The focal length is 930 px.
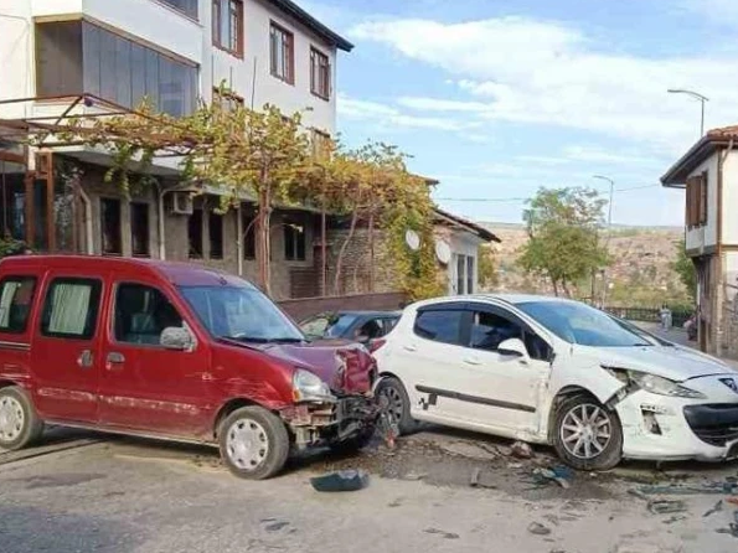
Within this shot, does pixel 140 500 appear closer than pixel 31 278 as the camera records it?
Yes

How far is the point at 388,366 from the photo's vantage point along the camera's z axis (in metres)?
10.0

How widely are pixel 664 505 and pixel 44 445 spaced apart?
6.07 metres

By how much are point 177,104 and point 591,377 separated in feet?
61.2

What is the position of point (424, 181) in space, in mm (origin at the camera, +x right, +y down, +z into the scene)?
(1753, -2934, 28977)

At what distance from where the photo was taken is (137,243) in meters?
25.1

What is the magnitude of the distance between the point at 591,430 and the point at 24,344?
212 inches

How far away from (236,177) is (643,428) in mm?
15027

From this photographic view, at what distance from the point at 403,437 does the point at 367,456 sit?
0.95 metres

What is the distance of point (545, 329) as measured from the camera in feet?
29.2

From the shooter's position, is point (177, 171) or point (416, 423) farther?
point (177, 171)

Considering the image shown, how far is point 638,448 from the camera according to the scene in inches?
312

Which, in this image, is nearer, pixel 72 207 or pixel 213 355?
pixel 213 355

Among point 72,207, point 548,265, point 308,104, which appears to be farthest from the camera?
point 548,265

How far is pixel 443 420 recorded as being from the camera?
9.54 m

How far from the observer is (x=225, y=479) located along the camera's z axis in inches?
315

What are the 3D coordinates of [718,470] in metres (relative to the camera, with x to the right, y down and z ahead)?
(3.22, 1.79, 8.30)

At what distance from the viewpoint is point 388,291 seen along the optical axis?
109 ft

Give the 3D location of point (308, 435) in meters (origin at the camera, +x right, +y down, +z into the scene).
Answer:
(-0.50, 1.34, 7.91)

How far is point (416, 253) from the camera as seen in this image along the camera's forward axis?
32.4 m

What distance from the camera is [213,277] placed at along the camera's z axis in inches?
361

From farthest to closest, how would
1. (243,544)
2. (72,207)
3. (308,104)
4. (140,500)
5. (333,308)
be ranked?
(308,104)
(333,308)
(72,207)
(140,500)
(243,544)

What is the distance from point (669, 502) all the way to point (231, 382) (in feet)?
12.2
